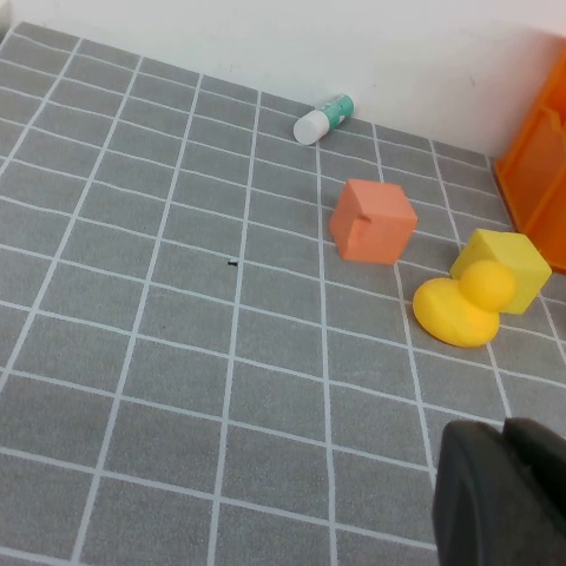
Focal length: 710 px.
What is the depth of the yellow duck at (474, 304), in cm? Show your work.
Physical size ≈ 5.5 cm
Edges: (421, 326), (516, 288)
Size in pixels = sqrt((516 - 421)^2 + (326 - 288)^2) = 102 px
Distance from the camera = focal length * physical size / size in pixels = 710 * 5.5 / 102 = 38.3 cm
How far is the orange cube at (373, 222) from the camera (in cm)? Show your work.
Physical size ≈ 5.6 cm
Edges: (331, 217), (414, 227)
Size in pixels = sqrt((414 - 331)^2 + (227 - 217)^2) = 84 px
Distance from the camera = focal length * physical size / size in pixels = 710 * 5.6 / 84 = 47.3 cm
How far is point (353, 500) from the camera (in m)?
0.313
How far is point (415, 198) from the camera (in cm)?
53.5
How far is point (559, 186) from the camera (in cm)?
48.1
